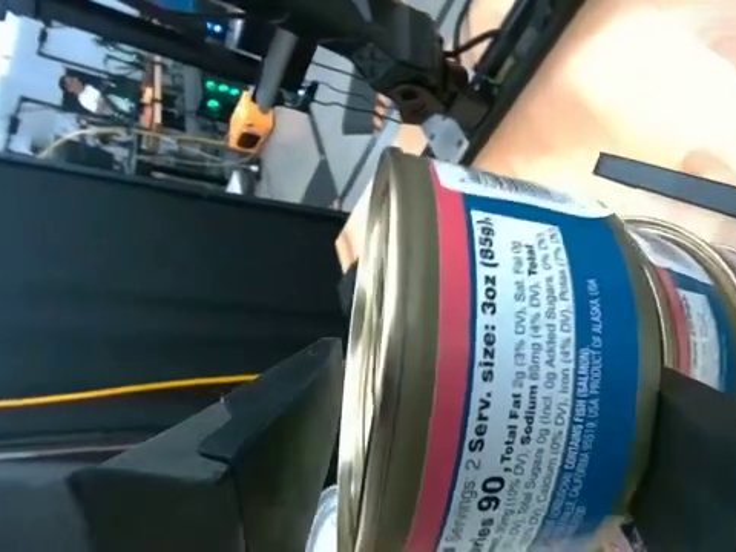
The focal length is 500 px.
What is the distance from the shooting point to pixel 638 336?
0.076 meters

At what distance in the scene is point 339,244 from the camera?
0.904 metres

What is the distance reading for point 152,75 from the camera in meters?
3.521

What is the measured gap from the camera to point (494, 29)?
1.800 ft

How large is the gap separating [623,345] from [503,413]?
0.90 inches

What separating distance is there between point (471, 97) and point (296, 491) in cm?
52.8

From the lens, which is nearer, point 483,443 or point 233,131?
point 483,443

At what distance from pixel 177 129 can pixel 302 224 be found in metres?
2.125

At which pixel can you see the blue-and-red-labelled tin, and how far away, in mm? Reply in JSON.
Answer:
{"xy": [508, 307], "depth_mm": 73}

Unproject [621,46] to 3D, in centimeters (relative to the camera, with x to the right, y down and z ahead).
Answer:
(23.0, -20.8, 42.8)

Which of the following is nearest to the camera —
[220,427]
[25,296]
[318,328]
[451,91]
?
[220,427]

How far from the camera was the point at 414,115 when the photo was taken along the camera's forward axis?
1.745ft

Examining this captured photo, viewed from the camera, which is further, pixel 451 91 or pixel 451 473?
pixel 451 91

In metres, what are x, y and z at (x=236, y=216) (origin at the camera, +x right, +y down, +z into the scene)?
(-0.450, -0.205, 1.783)

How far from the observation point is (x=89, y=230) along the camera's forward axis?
1570 mm

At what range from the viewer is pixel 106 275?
1583 mm

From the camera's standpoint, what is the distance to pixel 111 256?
1.593 m
